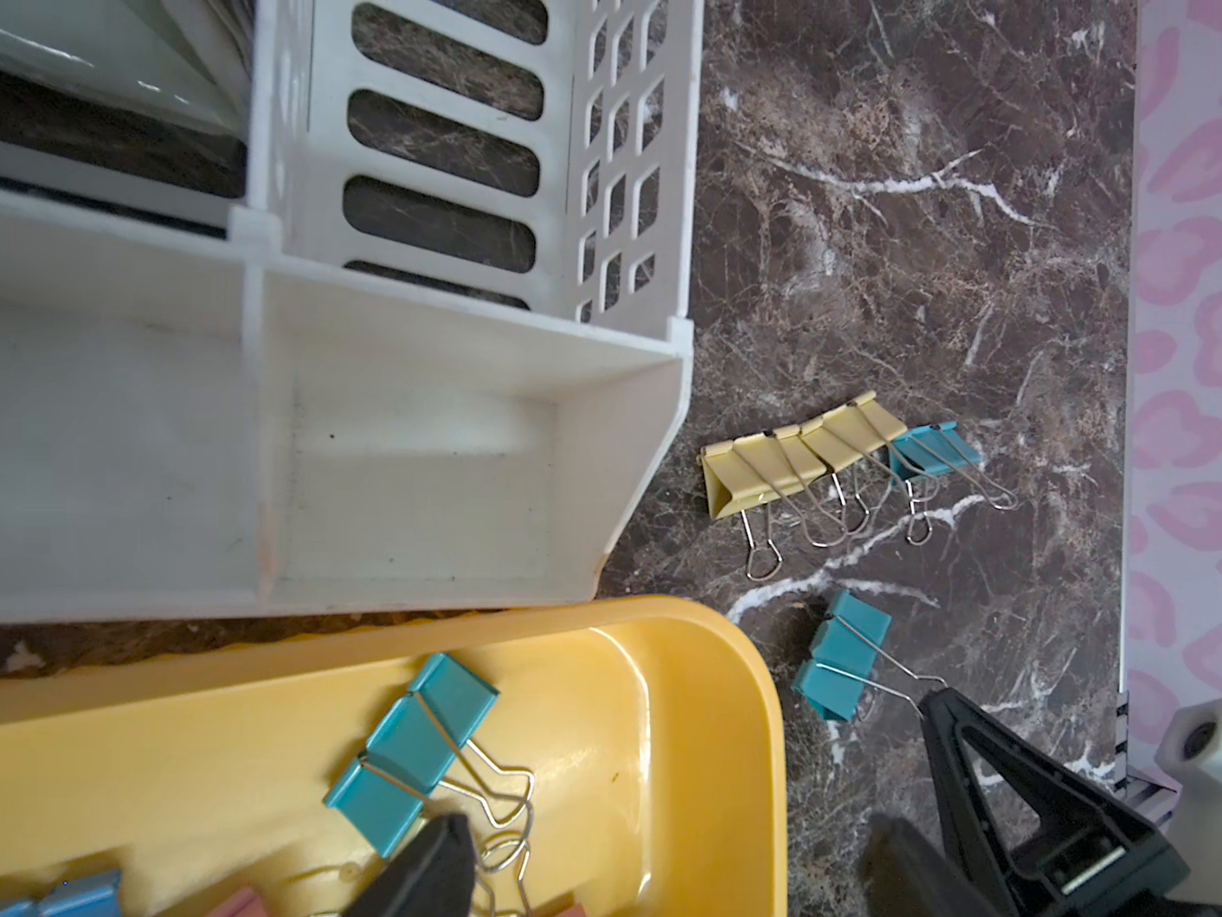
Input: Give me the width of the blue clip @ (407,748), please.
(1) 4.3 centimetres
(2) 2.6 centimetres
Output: (2) 2.6 centimetres
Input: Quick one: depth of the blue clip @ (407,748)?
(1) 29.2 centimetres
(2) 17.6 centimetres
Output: (2) 17.6 centimetres
